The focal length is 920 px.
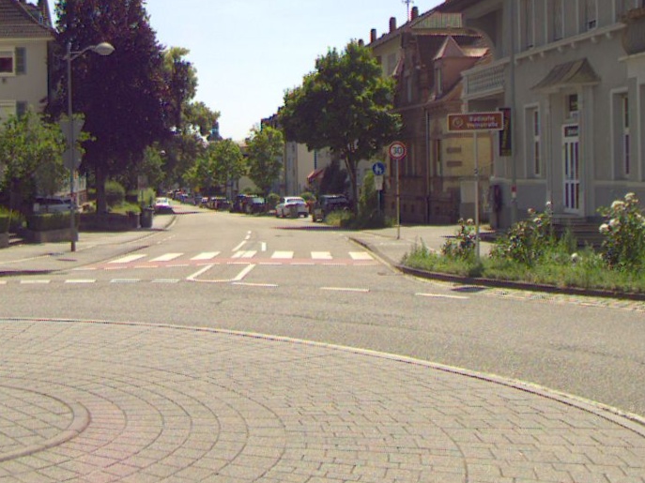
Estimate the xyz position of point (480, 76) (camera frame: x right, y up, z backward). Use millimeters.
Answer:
(5616, 5841, -34922)

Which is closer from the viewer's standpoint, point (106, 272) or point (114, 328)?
point (114, 328)

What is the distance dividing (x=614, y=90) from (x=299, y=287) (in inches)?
589

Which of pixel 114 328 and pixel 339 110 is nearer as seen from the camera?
pixel 114 328

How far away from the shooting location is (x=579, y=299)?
1361 cm

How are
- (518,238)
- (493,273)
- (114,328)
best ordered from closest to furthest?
(114,328)
(493,273)
(518,238)

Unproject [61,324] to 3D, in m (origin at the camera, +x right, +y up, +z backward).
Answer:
(-2.74, -0.85, -9.45)

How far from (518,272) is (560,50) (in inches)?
575

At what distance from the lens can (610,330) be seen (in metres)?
10.8

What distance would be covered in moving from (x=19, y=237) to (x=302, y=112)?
21.6 m

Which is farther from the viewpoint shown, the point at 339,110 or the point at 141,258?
the point at 339,110

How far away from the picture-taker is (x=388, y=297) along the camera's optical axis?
13317 millimetres

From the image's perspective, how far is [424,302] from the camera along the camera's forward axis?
42.6ft

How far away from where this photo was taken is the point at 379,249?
77.5ft

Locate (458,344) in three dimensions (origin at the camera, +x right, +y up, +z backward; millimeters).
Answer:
(1307, -976, -9656)

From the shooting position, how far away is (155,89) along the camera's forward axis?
1929 inches

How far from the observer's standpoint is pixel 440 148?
144 ft

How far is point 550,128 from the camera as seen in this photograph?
95.6 ft

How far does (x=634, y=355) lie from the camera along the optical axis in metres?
9.35

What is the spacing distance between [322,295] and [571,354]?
4.53 metres

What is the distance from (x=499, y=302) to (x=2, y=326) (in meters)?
6.88

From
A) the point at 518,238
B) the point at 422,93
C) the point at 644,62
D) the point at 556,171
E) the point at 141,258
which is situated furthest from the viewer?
the point at 422,93

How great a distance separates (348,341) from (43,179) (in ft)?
122
